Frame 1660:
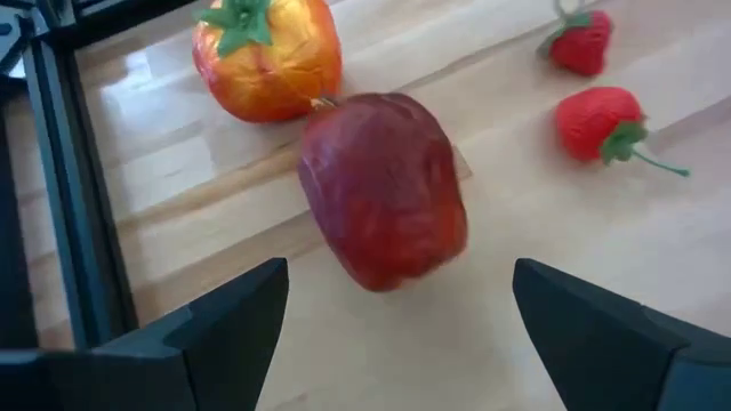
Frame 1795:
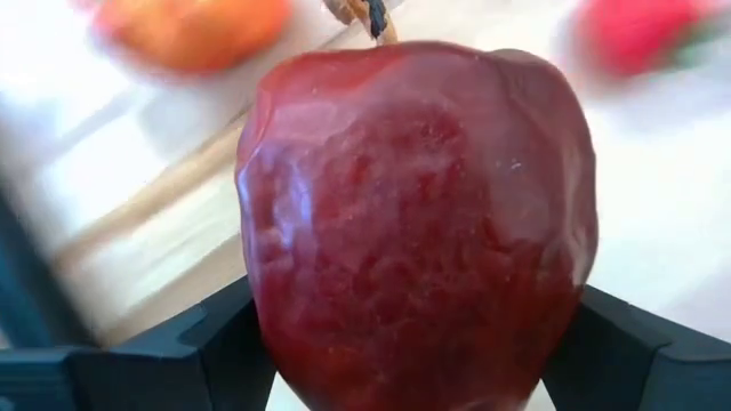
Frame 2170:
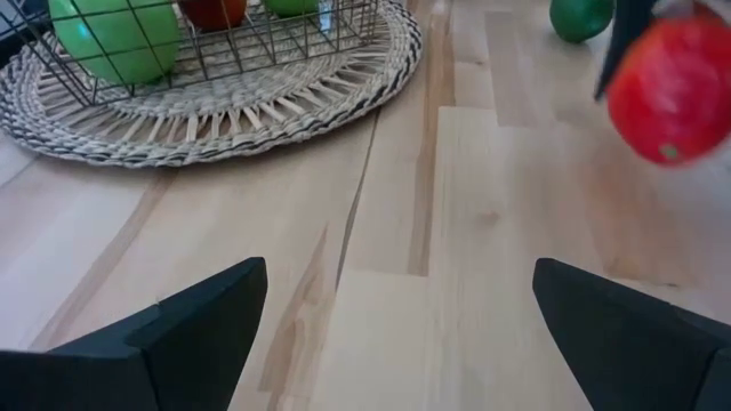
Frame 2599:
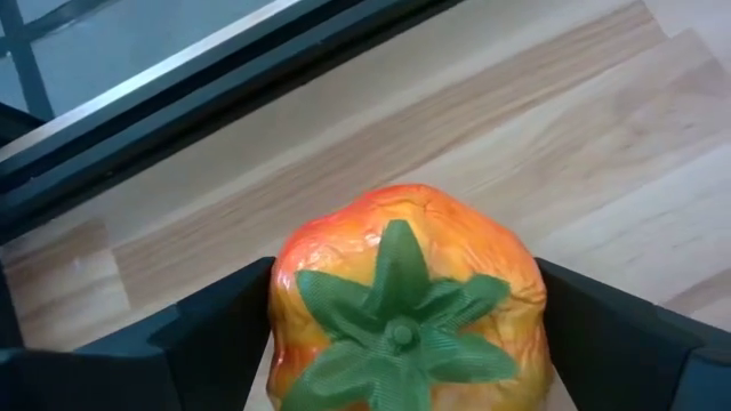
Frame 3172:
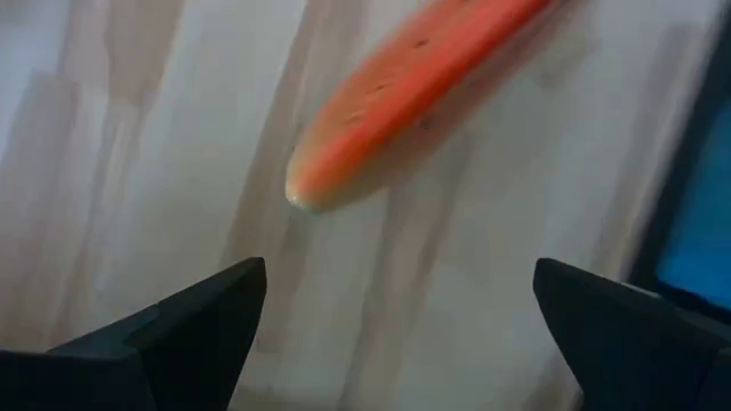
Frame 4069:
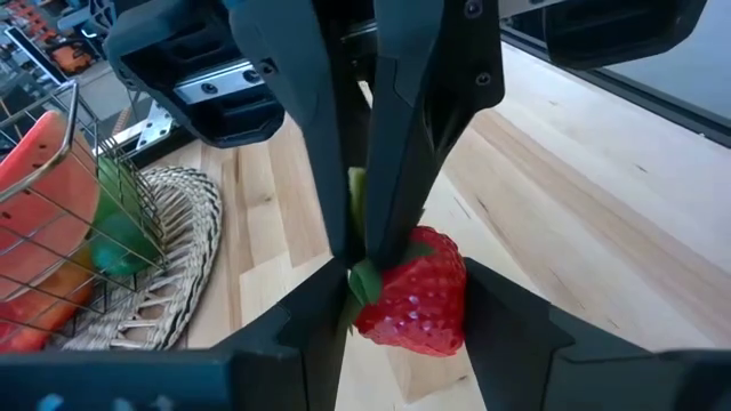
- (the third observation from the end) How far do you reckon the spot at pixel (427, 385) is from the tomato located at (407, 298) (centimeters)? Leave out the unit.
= 1.7
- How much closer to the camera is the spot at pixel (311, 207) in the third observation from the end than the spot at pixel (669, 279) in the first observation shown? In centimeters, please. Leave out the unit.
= 4.2
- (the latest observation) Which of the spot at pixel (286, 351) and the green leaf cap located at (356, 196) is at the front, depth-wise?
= spot at pixel (286, 351)
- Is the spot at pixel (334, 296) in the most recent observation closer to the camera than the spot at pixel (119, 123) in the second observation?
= Yep.
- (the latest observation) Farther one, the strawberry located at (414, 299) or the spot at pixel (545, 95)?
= spot at pixel (545, 95)
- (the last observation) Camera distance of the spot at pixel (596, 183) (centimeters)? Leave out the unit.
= 22.9
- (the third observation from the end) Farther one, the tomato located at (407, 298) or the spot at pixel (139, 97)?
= spot at pixel (139, 97)
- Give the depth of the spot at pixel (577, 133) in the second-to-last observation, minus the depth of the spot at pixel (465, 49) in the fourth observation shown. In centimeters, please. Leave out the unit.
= 3.9
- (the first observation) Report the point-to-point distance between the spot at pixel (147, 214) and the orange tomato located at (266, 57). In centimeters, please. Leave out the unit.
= 11.5
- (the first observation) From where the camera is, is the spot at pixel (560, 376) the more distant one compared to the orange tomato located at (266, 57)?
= Nope.
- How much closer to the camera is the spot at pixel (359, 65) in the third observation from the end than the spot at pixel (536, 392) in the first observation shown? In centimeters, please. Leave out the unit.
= 2.7
